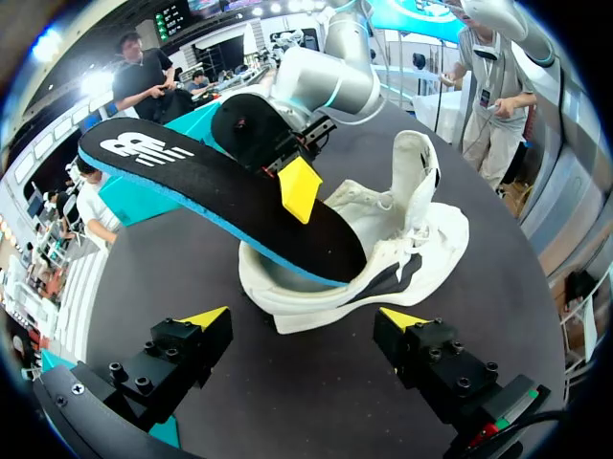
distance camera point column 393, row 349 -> The camera is 7.8 centimeters from point column 393, row 349.
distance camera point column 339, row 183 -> The camera is 36.4 centimeters from point column 339, row 183.
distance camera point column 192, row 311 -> The camera is 24.5 centimeters from point column 192, row 311.
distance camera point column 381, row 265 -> The camera is 15.6 centimeters from point column 381, row 265.
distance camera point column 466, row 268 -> The camera is 22.1 centimeters from point column 466, row 268.
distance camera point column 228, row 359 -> The camera is 20.0 centimeters from point column 228, row 359.
